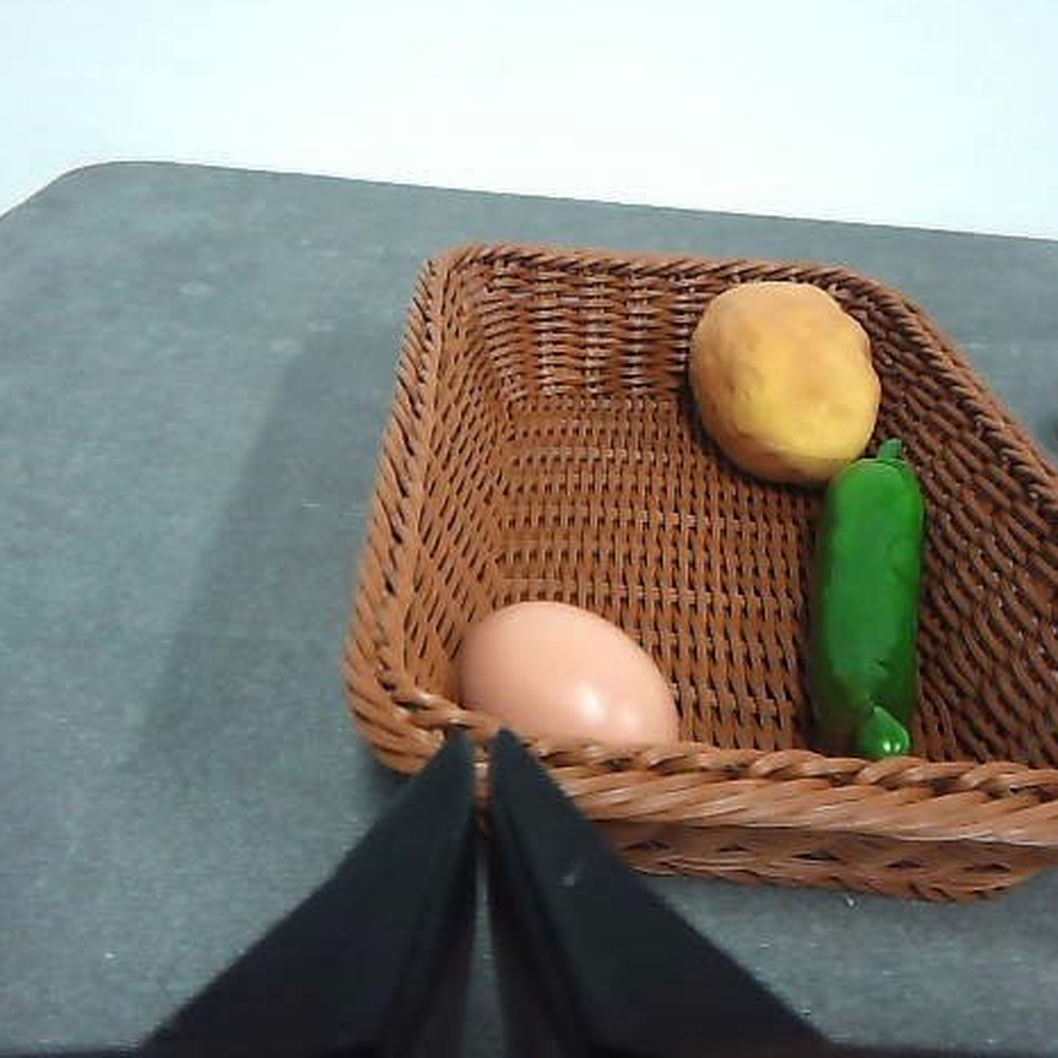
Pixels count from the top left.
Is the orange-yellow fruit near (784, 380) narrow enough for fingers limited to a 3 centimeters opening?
no
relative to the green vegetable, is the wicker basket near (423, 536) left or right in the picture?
left
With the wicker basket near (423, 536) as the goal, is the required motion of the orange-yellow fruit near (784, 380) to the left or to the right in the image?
left
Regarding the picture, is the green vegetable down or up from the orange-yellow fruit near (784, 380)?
down
